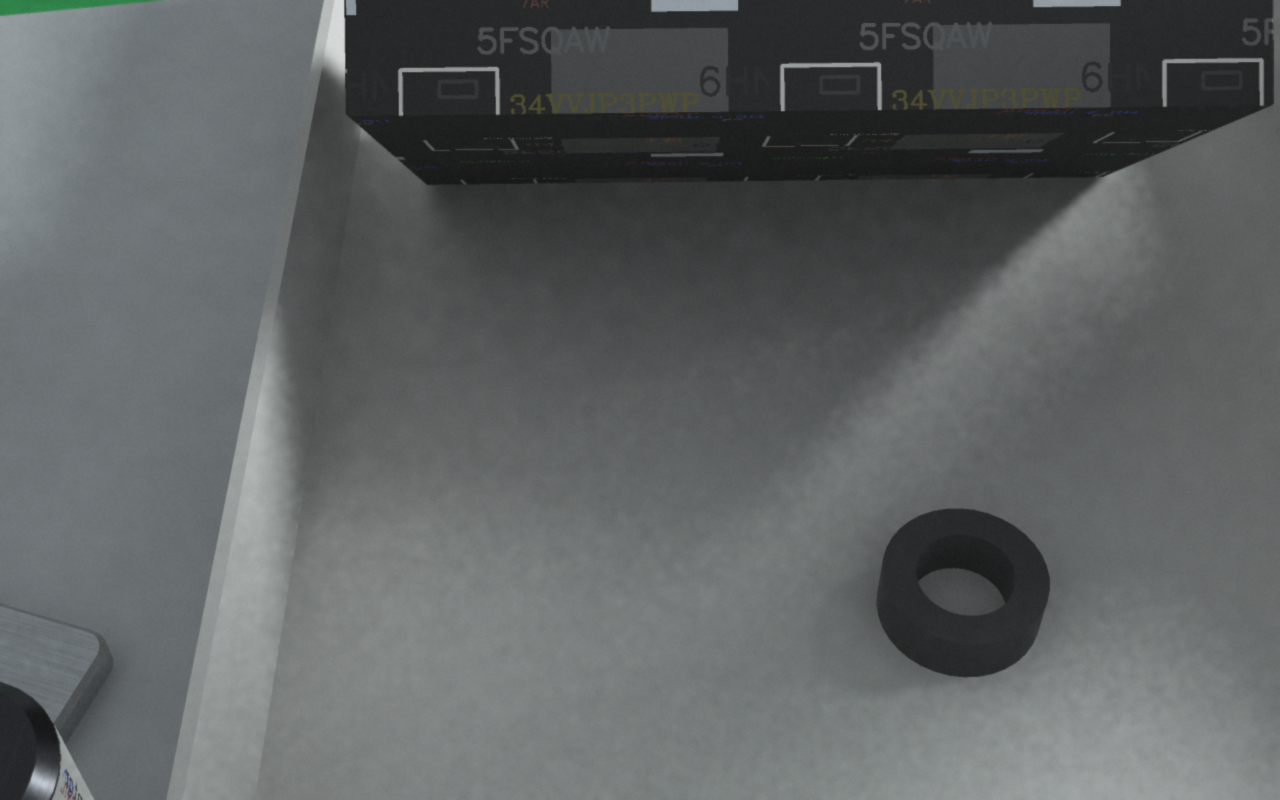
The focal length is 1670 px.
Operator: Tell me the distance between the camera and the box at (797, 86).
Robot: roughly 20.0 inches
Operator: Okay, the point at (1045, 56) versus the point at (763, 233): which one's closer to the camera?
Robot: the point at (1045, 56)
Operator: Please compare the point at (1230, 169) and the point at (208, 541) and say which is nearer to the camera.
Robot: the point at (208, 541)
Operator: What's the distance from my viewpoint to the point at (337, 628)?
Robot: roughly 21.7 inches
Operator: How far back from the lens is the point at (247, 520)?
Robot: roughly 19.9 inches
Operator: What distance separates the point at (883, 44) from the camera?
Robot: roughly 20.0 inches
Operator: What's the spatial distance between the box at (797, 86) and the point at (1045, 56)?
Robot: roughly 3.0 inches
